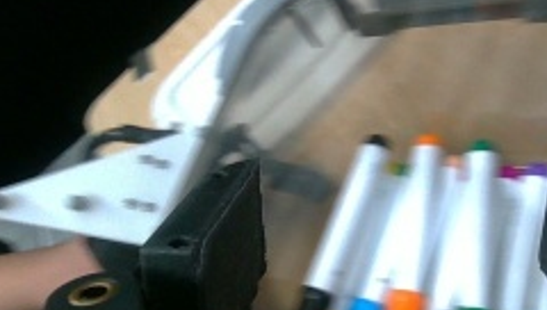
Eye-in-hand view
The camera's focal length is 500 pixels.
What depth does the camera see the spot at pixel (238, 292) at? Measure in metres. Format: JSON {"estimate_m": 0.087}
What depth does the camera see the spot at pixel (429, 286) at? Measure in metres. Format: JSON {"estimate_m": 0.230}
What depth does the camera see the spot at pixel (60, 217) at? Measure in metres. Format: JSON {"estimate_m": 0.213}
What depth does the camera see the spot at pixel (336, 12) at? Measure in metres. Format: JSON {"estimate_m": 0.221}
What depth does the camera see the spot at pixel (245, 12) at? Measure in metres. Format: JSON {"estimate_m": 0.468}
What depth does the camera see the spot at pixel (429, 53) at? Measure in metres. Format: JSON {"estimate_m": 0.331}
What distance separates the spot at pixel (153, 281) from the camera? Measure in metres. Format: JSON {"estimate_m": 0.072}
